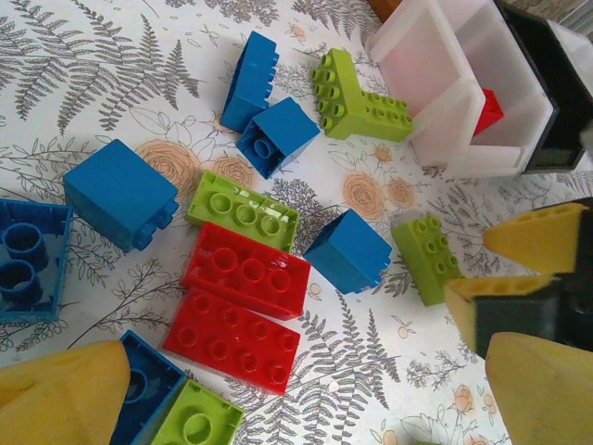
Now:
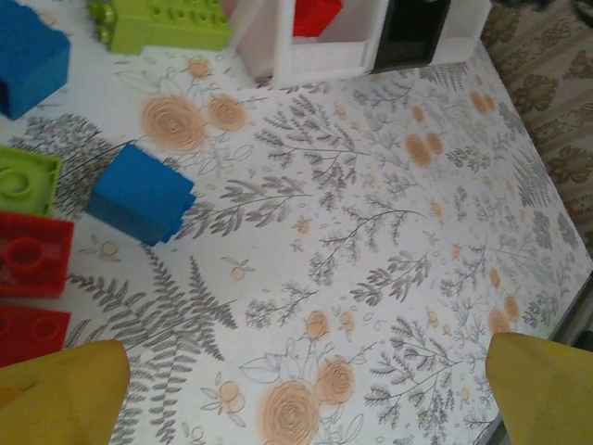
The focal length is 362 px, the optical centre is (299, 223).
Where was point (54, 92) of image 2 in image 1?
[291, 161]
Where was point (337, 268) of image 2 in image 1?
hidden
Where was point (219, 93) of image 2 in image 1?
[396, 175]
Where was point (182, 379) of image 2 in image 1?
[357, 416]
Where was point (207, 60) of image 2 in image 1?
[388, 148]
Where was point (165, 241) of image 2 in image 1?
[357, 292]
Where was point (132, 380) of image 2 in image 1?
[322, 405]
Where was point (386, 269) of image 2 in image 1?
hidden
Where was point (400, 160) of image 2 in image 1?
hidden
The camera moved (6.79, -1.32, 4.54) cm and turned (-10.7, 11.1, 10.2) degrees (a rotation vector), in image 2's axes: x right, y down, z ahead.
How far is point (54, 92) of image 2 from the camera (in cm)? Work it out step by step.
Match in image 1: (291, 161)
Lens distortion: small
Without the rotation = (291, 161) rotated by (10.7, -11.1, -10.2) degrees = (199, 95)
Shift in x = 199 - 54 = 145 px
Pixels from centre = 199 - 299 = -100 px
Depth = (focal length * move right - pixels from centre * move ahead) / shift = (362 * 6.79 - (-100) * 4.54) / 145 = (2457.98 - (-454)) / 145 = 2911.98 / 145 = 20.1 cm
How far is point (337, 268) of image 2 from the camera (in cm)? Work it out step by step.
Match in image 1: hidden, so can't triangulate
Depth ≈ 27.1 cm
